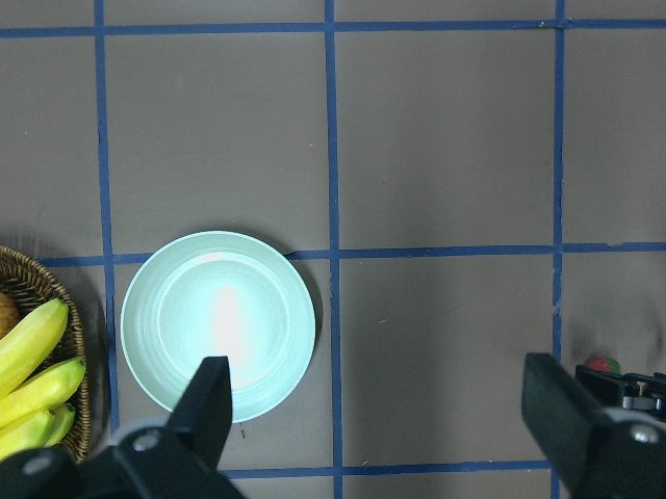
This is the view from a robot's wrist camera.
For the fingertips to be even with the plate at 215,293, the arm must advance 34 cm.
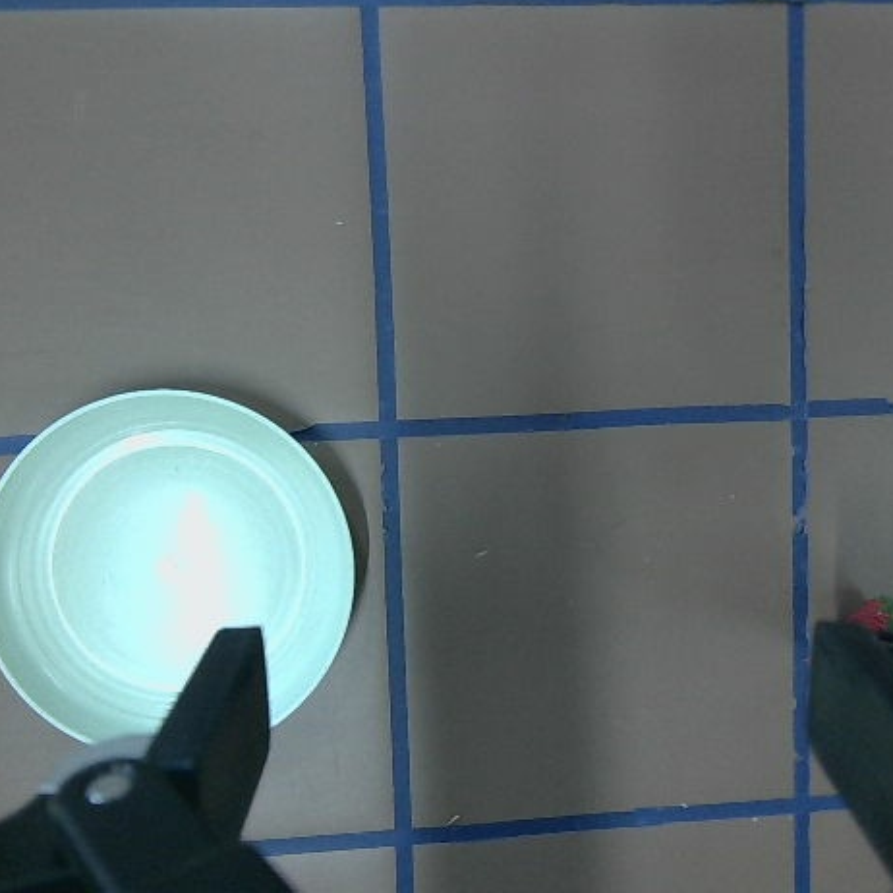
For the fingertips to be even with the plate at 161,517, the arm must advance 32 cm.
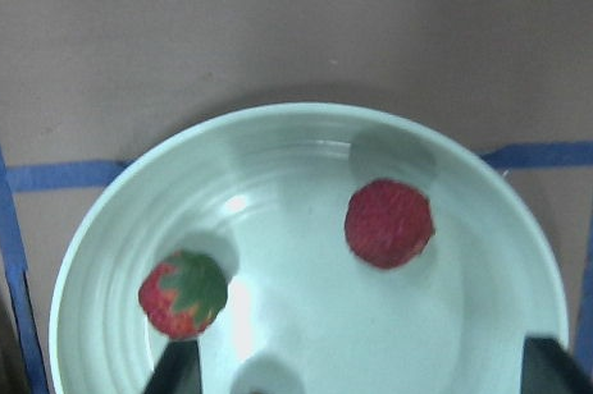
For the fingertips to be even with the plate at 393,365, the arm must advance 8 cm.
